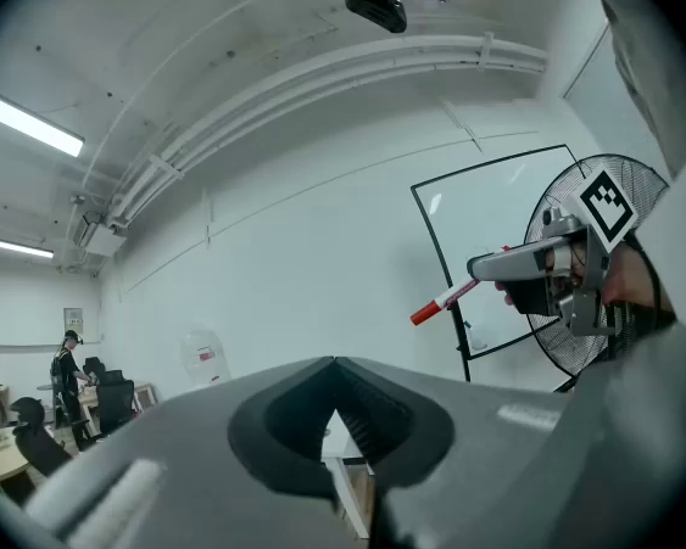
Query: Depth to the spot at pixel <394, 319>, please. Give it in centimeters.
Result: 111.9cm
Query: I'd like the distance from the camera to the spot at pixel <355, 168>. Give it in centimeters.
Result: 124.3cm
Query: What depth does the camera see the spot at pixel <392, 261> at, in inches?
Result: 45.2in
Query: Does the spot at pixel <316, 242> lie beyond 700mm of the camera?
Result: yes
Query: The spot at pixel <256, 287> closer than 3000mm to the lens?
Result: yes
